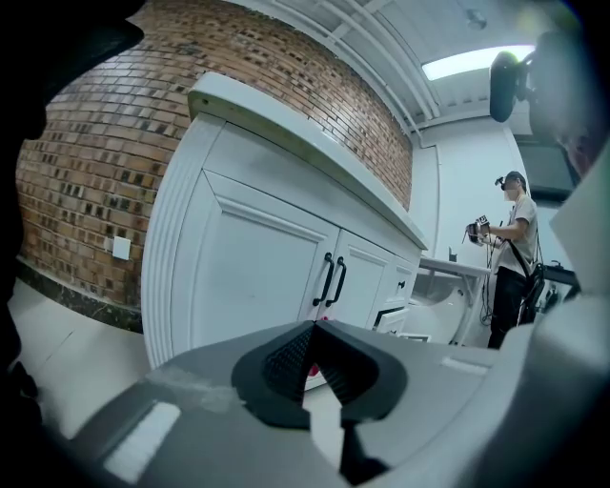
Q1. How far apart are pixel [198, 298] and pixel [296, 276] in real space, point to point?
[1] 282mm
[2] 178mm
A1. [2] 178mm

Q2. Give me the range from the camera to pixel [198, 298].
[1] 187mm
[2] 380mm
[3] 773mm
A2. [1] 187mm

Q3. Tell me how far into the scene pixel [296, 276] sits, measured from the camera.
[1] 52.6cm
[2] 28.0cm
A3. [2] 28.0cm

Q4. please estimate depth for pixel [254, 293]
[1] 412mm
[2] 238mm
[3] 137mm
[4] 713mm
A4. [2] 238mm

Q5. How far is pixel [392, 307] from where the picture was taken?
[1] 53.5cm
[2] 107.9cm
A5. [1] 53.5cm

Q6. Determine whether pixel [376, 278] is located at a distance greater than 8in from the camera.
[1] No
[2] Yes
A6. [2] Yes

